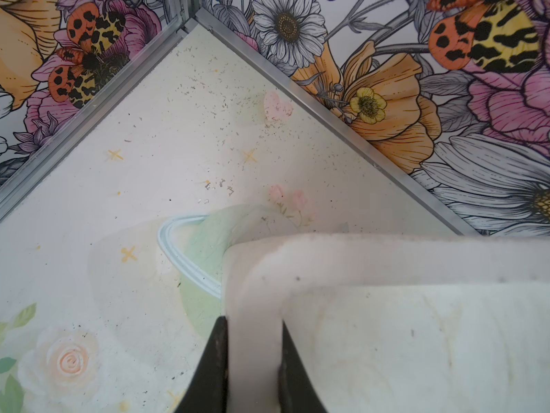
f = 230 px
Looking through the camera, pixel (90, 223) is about 0.294 metres away.
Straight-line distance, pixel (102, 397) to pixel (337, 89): 0.513 metres.
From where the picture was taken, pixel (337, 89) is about 0.377 metres away.
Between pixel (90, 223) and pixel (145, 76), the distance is 0.227 metres.
